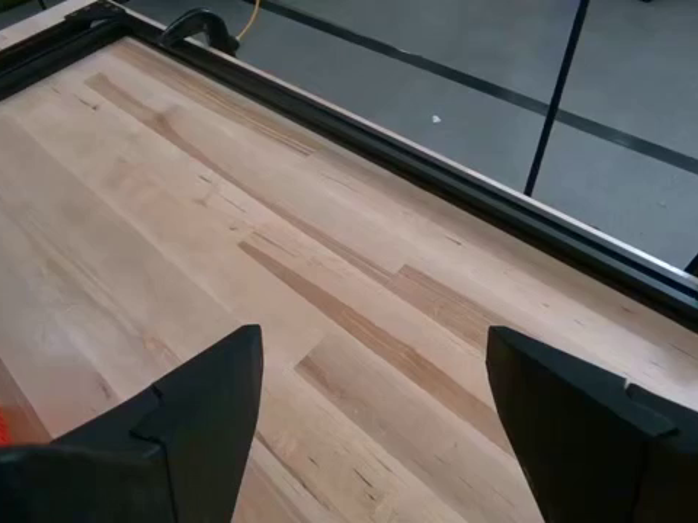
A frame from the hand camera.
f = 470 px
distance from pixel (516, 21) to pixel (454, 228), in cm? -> Approx. 240.4 cm
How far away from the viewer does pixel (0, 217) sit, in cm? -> Approx. 42.4 cm
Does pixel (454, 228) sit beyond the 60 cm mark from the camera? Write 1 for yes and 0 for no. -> 0
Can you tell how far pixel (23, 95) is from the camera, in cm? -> Approx. 54.8 cm
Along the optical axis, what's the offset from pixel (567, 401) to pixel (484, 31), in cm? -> Approx. 223.0 cm
